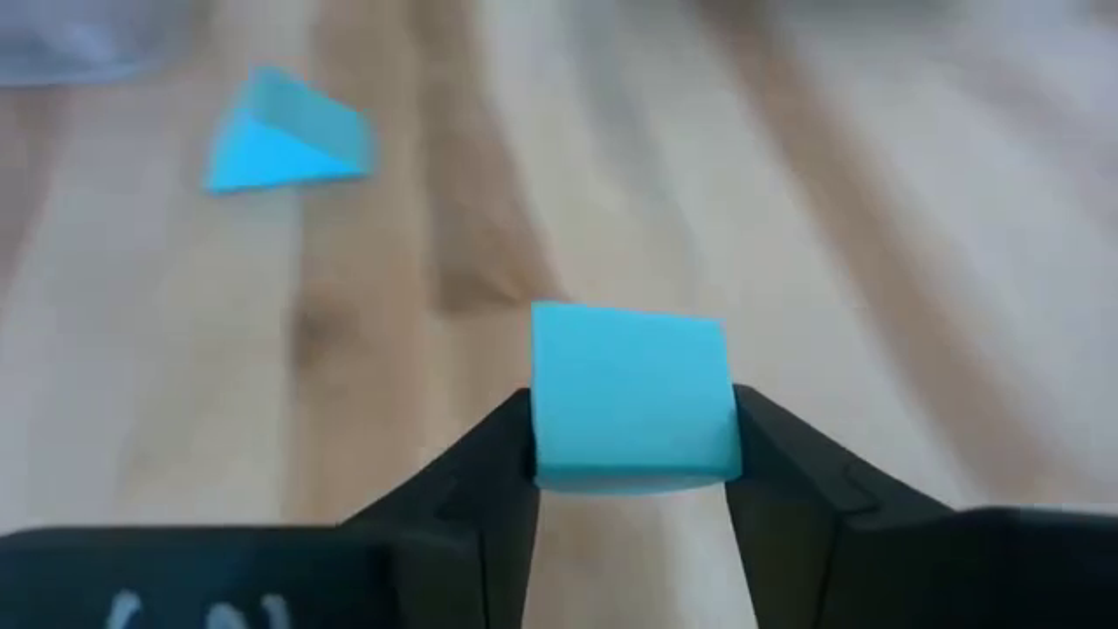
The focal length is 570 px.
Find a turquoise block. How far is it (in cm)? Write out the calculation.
Location: (634, 409)
Endpoints: (531, 397), (732, 397)
Apparent size = 732 - 531 = 201 px
Physical size ≈ 3.3 cm
Depth = focal length · physical size / apparent size = 570 · 3.3 / 201 = 9.4 cm
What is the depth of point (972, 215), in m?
0.181
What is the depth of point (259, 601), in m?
0.036
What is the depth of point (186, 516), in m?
0.134
